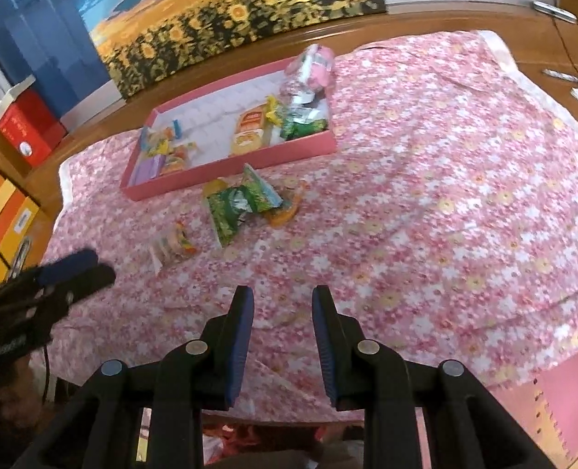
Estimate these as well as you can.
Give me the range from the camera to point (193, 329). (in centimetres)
20.0 cm
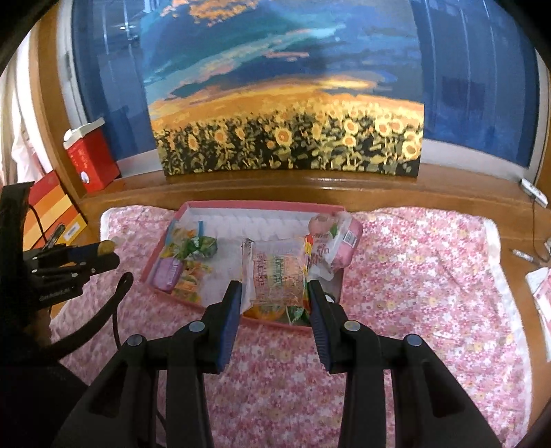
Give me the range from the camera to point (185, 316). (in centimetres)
24.5 cm
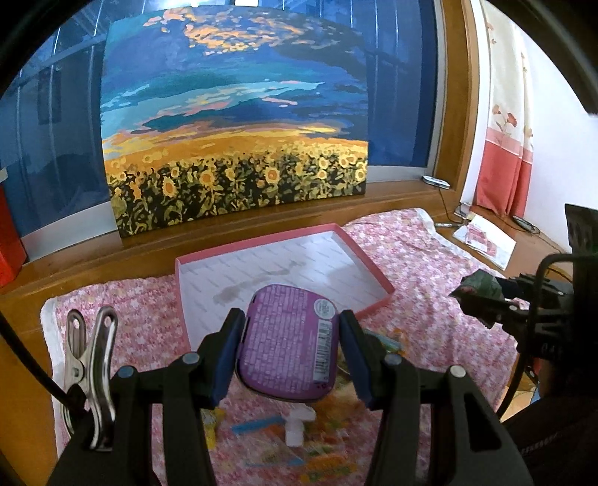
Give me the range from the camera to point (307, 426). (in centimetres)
16.3 cm
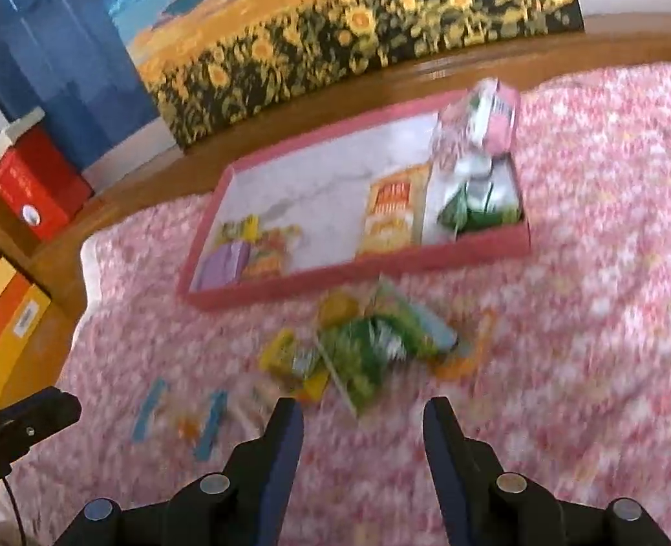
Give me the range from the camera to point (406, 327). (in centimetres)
20.2 cm
